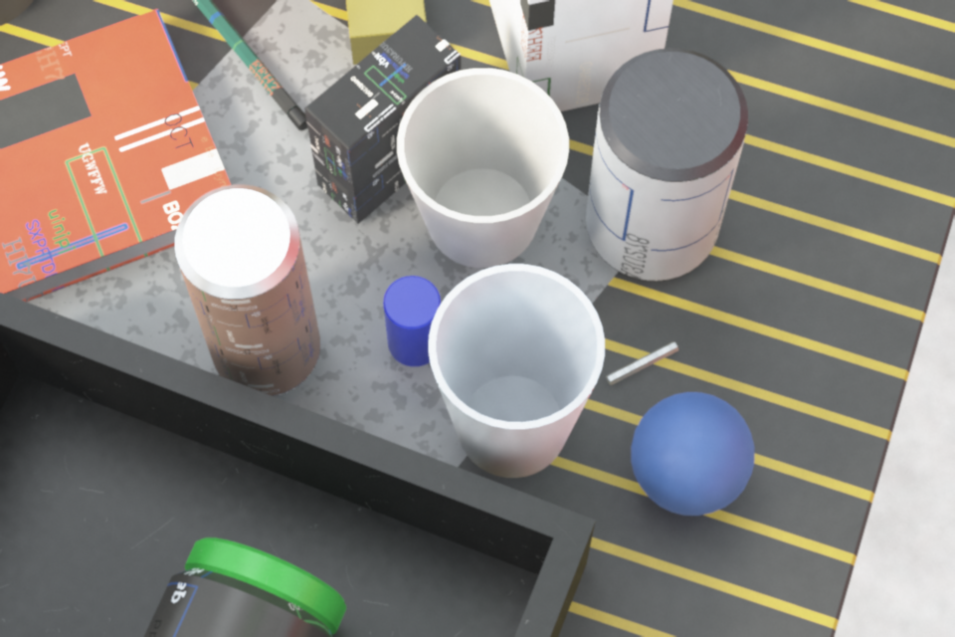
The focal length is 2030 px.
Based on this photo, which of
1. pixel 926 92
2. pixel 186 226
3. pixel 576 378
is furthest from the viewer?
pixel 926 92

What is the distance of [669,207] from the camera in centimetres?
91.1

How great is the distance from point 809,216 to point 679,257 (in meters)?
0.083

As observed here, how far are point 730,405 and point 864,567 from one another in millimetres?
915

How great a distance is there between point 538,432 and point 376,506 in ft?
0.361

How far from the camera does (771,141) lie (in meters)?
1.024

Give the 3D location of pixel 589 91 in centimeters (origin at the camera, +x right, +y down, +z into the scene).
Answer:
(5.6, -11.4, 101.6)

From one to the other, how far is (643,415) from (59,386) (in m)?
0.279

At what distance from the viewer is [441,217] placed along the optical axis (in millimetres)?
929

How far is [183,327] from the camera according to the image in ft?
3.236

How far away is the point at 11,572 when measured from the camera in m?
0.939

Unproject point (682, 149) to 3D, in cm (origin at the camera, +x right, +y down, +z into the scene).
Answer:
(9.0, -7.4, 88.6)

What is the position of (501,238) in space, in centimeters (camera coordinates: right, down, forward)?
(1.1, -3.7, 94.9)

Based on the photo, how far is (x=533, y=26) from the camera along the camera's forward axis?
3.085 feet

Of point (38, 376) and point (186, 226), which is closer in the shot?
point (186, 226)

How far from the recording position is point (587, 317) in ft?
2.880

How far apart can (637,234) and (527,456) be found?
118 millimetres

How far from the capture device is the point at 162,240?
39.14 inches

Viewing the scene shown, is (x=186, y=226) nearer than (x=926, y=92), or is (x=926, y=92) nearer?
(x=186, y=226)

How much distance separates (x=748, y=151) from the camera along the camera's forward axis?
3.352 ft

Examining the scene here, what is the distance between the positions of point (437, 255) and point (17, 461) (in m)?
0.225

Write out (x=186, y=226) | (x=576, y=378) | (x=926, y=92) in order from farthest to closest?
(x=926, y=92) → (x=576, y=378) → (x=186, y=226)
